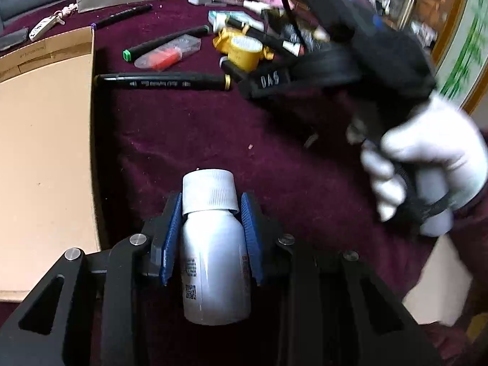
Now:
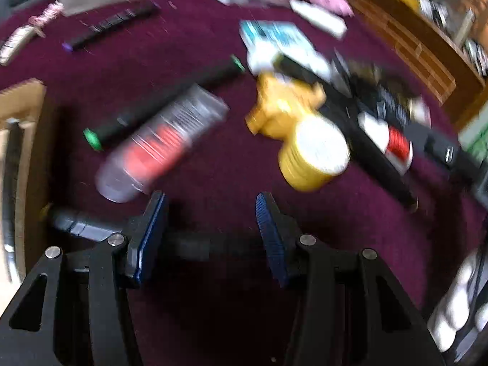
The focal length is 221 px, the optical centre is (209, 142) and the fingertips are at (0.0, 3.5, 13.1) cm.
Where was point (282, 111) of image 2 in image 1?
[229, 35]
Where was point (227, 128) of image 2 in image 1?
[199, 53]
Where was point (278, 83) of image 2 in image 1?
[228, 29]
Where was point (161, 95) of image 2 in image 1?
[163, 37]
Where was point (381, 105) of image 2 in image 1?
[294, 36]
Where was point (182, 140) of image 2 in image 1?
[177, 51]
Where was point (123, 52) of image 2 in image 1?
[132, 27]
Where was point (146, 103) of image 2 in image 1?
[155, 41]
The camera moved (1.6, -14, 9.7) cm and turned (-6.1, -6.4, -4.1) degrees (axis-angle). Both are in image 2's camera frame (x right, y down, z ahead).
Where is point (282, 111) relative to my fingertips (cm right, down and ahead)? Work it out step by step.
Match in image 1: (229, 35)
Lens distortion: too large to triangulate
Depth ≈ 14.5 cm
Right of the camera ≈ 5.0 cm
Down from the camera ≈ -2.1 cm
Offset = (right, down, depth) − fingertips = (5.0, -2.1, 14.5) − (0.0, 3.5, 13.1) = (5.0, -5.6, 1.4) cm
Is that point where the fingertips would close? no
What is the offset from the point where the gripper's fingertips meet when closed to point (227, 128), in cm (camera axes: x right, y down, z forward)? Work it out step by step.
Match in image 1: (199, 53)
Lens distortion: too large to triangulate
Depth ≈ 16.8 cm
Right of the camera = (x − centre x) × depth / focal length = (227 − 209) × 16.8 / 221 = 1.4 cm
Down from the camera = (y − centre y) × depth / focal length = (128 − 142) × 16.8 / 221 = -1.1 cm
Offset = (right, down, depth) − fingertips = (1.4, -1.1, 16.8) − (0.0, 3.5, 13.1) = (1.4, -4.6, 3.7) cm
Is that point where the fingertips would close? no
